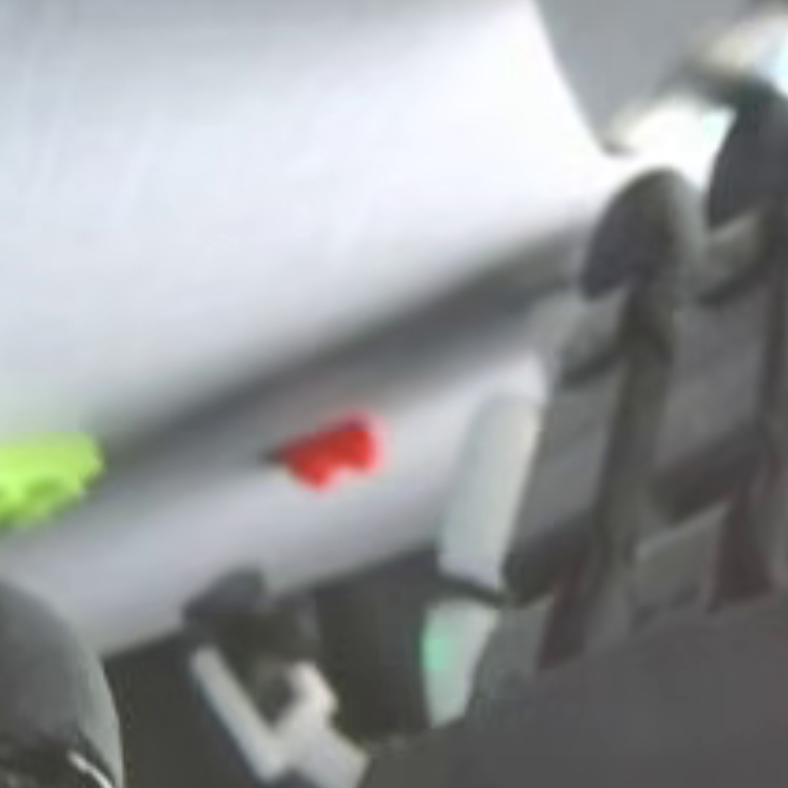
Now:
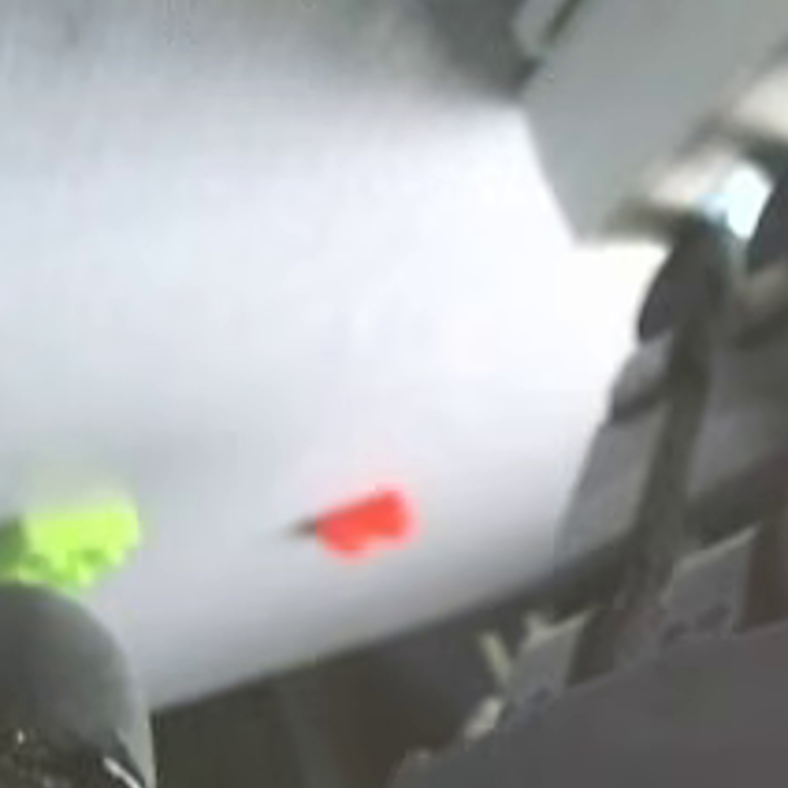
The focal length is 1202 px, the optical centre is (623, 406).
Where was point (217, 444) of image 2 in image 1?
[183, 366]
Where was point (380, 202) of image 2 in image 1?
[371, 95]
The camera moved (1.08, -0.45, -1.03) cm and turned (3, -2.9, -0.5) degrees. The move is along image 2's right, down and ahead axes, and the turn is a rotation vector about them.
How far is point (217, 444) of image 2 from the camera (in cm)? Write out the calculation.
In image 1: (183, 366)
Lens distortion: small
Without the rotation = (183, 366) rotated by (-3, 2.9, 0.5) degrees = (251, 426)
Shift in x = 251 - 217 = 34 px
Pixels from centre = 251 - 623 = -372 px
Depth = (focal length · move right - pixels from centre · move ahead) / shift = (1202 · 1.08 - (-372) · (-1.03)) / 34 = (1298.16 - 383.16) / 34 = 915 / 34 = 26.9 cm
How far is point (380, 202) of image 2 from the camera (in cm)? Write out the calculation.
In image 1: (371, 95)
Lens distortion: small
Without the rotation = (371, 95) rotated by (-3, 2.9, 0.5) degrees = (439, 162)
Shift in x = 439 - 380 = 59 px
Pixels from centre = 439 - 623 = -184 px
Depth = (focal length · move right - pixels from centre · move ahead) / shift = (1202 · 1.08 - (-184) · (-1.03)) / 59 = (1298.16 - 189.52) / 59 = 1108.64 / 59 = 18.8 cm
